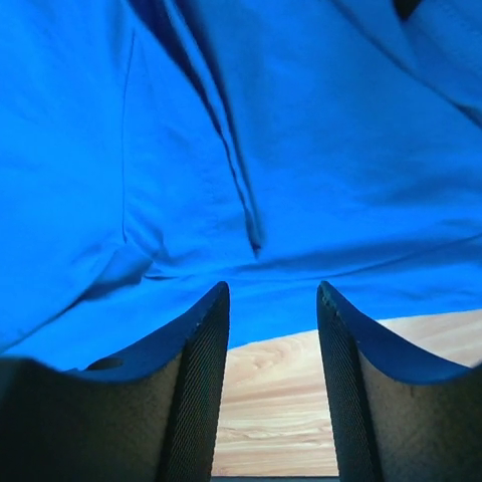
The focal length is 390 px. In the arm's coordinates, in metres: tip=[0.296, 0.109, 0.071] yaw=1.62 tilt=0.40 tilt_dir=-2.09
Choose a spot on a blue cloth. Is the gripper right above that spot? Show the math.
Blue cloth: at (159, 150)
Going straight down, the gripper lands at: (308, 224)
Offset right in the image ≈ -0.074 m
Offset up in the image ≈ 0.029 m
Image right, in the arm's axes = (cos(yaw), sin(yaw)) = (cos(1.62), sin(1.62)) = (-0.049, 0.999)
Image up, in the arm's axes = (-sin(yaw), cos(yaw)) = (-0.999, -0.049)
Move = offset right * image right + offset up * image up = -0.074 * (-0.049, 0.999) + 0.029 * (-0.999, -0.049) = (-0.025, -0.075) m
New position = tip + move = (0.296, 0.109) + (-0.025, -0.075) = (0.271, 0.034) m
Length of the move = sqrt((-0.025)^2 + (-0.075)^2) = 0.079 m
Lined up (within 0.02 m)? 0.079 >= 0.02, so no
